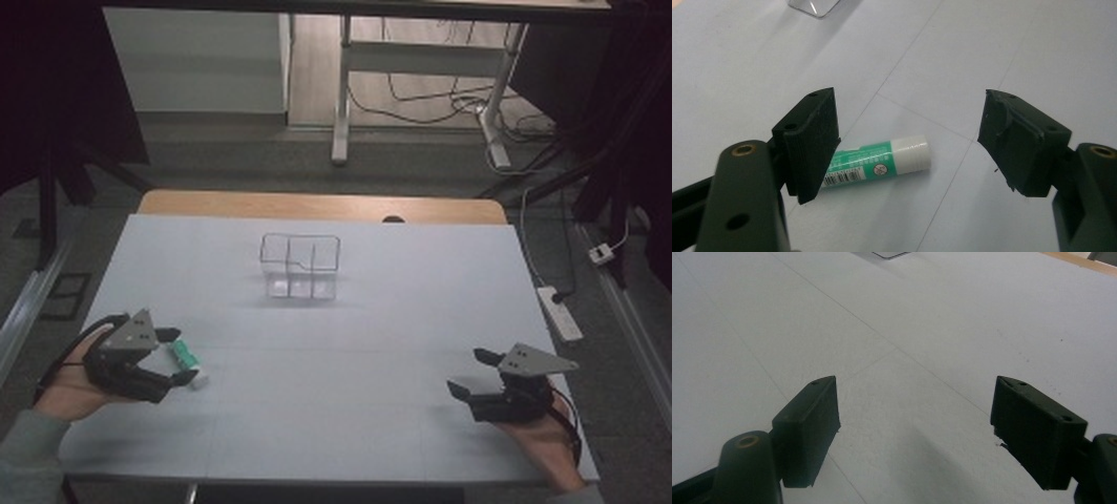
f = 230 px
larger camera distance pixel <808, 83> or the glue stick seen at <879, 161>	Pixel <808, 83>.
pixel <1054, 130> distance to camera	8cm.
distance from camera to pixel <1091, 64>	20cm.
